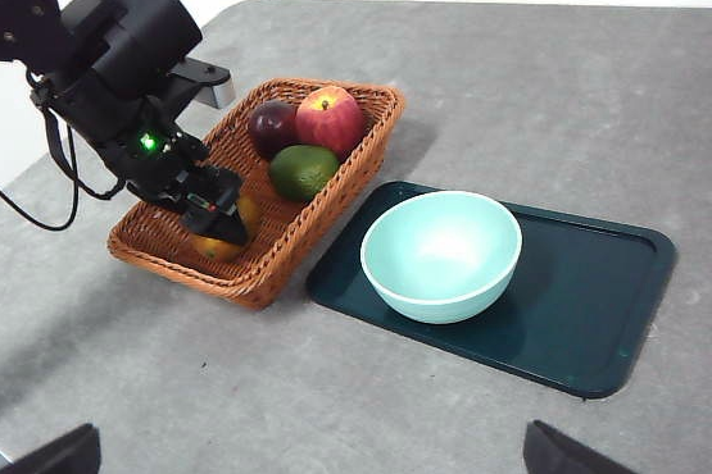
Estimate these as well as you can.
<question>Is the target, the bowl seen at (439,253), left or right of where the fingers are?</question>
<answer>right</answer>
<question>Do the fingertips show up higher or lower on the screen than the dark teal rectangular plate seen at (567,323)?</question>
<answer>lower</answer>
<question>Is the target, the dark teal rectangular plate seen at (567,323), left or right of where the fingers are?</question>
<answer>right</answer>
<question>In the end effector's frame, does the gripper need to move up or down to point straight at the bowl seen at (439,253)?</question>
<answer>down</answer>
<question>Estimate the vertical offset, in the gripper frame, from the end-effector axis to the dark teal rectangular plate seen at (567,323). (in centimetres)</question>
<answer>9.9 centimetres down</answer>
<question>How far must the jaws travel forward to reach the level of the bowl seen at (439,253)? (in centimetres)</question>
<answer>36.9 centimetres</answer>
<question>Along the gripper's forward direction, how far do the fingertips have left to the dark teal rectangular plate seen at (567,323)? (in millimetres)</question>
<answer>291 millimetres</answer>
